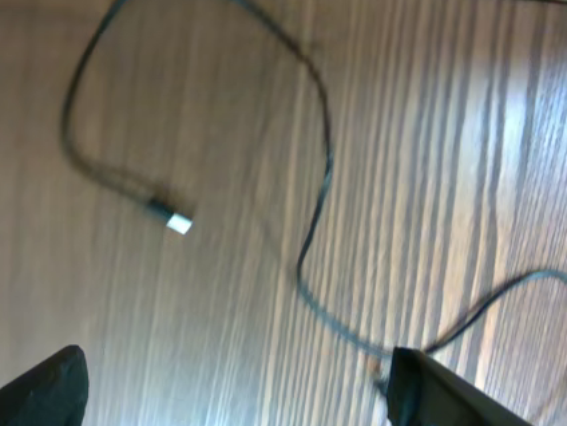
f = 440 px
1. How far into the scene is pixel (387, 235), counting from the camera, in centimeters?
Around 28.3 centimeters
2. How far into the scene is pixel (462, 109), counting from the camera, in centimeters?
Around 27.7 centimeters
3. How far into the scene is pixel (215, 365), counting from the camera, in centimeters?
Around 28.5 centimeters
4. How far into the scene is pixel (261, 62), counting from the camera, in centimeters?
Around 26.3 centimeters
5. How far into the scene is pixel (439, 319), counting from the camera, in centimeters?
Around 29.3 centimeters
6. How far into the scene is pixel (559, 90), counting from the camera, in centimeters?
Around 28.0 centimeters
